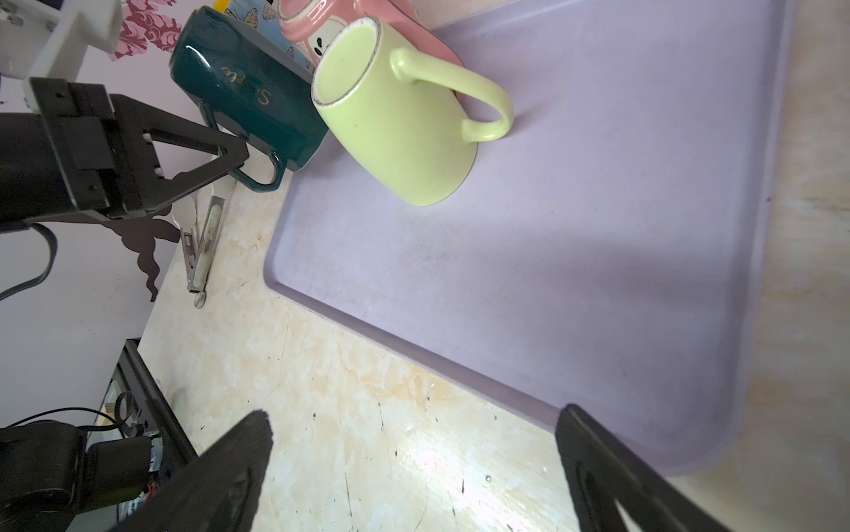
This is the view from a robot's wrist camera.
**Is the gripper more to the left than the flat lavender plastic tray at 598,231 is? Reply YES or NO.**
YES.

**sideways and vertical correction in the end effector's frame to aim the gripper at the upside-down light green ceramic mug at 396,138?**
You'd move 0.013 metres to the left and 0.066 metres up.

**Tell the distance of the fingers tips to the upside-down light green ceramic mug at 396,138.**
0.152 metres from the fingertips.

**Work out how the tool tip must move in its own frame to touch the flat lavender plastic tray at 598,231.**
Measured from the fingertips in the tool frame, the flat lavender plastic tray at 598,231 lies 0.104 metres to the right, 0.024 metres up and 0.097 metres forward.

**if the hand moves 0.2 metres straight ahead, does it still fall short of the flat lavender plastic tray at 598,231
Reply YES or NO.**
NO.

